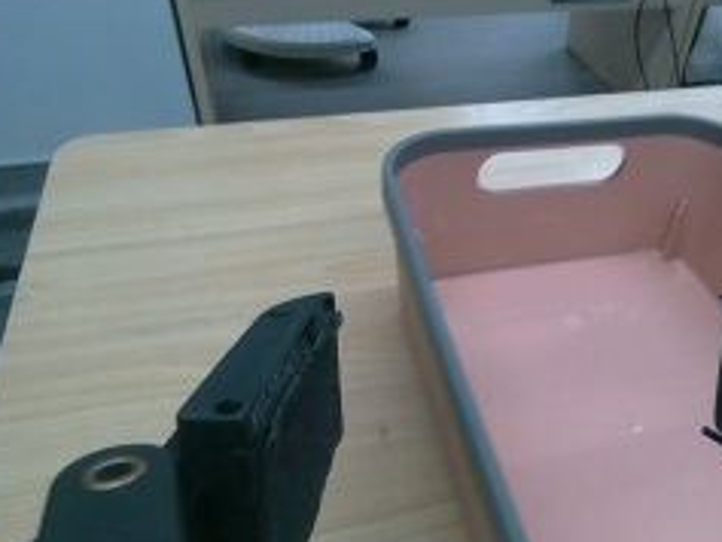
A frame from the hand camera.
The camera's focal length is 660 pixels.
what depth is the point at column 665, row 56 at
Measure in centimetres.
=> Maybe 160.3 centimetres.
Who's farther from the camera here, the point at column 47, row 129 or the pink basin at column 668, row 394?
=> Looks like the point at column 47, row 129.
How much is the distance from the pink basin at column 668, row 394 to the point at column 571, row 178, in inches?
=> That's roughly 7.7 inches.
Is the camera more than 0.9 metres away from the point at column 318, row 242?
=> nope
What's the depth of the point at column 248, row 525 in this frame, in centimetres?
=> I'd estimate 7.1 centimetres.
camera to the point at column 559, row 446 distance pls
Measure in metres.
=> About 0.280 metres.
